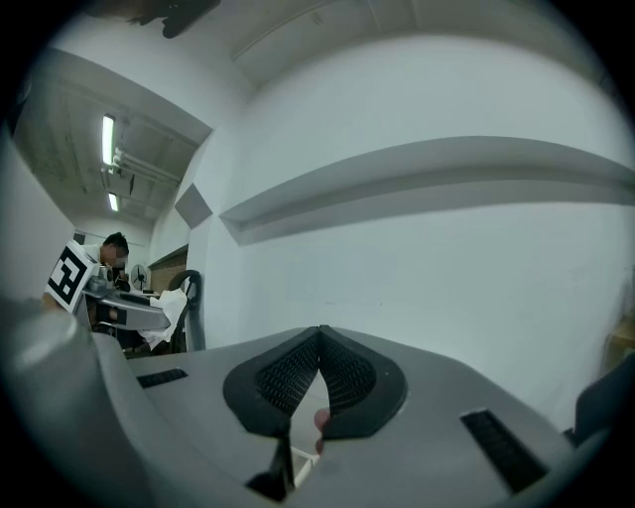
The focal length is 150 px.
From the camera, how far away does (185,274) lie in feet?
1.749

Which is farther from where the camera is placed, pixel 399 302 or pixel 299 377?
pixel 399 302

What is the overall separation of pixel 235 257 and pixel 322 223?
0.549m

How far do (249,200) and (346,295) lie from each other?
0.568 meters

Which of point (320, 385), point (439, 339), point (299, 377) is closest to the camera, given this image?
point (299, 377)

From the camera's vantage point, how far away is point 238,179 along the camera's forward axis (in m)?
0.685

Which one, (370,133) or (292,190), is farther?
(292,190)

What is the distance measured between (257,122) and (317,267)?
101.8 centimetres

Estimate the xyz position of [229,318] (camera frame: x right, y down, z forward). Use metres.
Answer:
(-0.483, 0.358, 0.704)

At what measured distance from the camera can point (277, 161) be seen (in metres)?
0.555

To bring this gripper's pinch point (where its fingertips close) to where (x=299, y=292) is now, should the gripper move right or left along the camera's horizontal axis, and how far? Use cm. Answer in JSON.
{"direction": "left", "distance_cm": 7.3}

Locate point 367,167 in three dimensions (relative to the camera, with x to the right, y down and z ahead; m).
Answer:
(0.160, -0.282, 0.440)

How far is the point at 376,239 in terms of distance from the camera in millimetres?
490

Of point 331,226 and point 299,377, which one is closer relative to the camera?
point 299,377

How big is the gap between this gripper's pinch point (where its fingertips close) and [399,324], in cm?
43.1

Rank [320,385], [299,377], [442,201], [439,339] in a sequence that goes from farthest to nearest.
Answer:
[320,385]
[442,201]
[439,339]
[299,377]

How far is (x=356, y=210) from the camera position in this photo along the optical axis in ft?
1.767

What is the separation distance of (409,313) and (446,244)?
24.3cm

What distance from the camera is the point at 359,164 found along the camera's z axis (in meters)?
0.428

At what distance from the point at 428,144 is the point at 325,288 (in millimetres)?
572

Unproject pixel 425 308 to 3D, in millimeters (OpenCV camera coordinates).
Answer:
(321, 167, 383)

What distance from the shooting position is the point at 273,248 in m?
0.700

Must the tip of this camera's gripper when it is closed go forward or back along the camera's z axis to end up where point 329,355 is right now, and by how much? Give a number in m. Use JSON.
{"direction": "back", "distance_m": 0.018}

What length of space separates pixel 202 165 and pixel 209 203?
0.234m

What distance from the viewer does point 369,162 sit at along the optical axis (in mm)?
416

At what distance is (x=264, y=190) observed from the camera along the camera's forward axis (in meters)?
0.556

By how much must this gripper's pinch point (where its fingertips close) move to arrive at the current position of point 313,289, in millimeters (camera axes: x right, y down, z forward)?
(-16, 87, 461)
